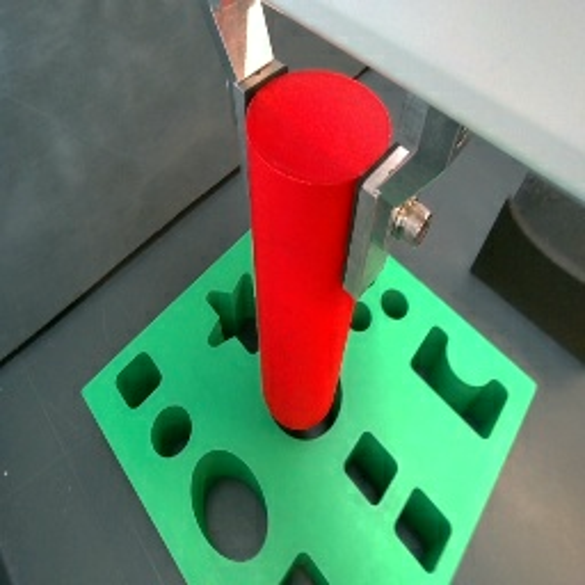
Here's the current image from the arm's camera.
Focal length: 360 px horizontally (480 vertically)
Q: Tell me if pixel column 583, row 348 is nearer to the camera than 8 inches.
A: no
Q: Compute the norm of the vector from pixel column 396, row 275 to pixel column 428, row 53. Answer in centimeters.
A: approx. 23.7 centimeters
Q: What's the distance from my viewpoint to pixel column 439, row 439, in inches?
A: approx. 9.2 inches
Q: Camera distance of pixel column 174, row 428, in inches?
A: approx. 10.2 inches
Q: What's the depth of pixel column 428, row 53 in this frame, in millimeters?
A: approx. 67 millimeters
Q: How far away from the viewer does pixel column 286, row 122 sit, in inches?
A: approx. 4.9 inches
